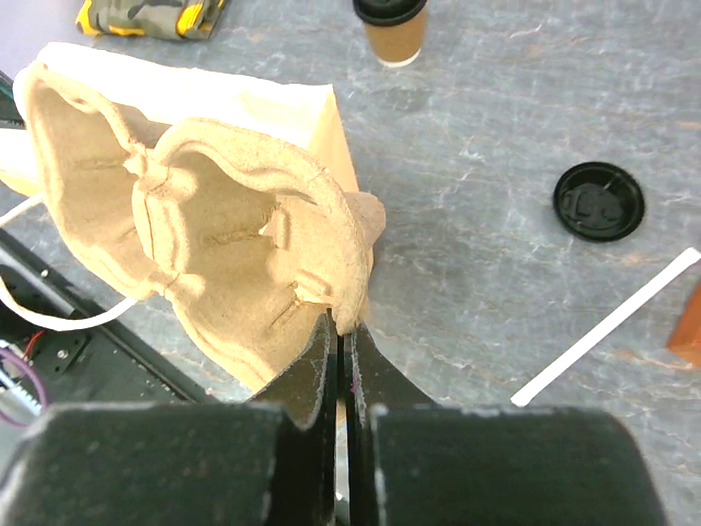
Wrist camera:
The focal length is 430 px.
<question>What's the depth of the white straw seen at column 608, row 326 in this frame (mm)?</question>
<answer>430</answer>
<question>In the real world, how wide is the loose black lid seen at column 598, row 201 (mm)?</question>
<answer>89</answer>
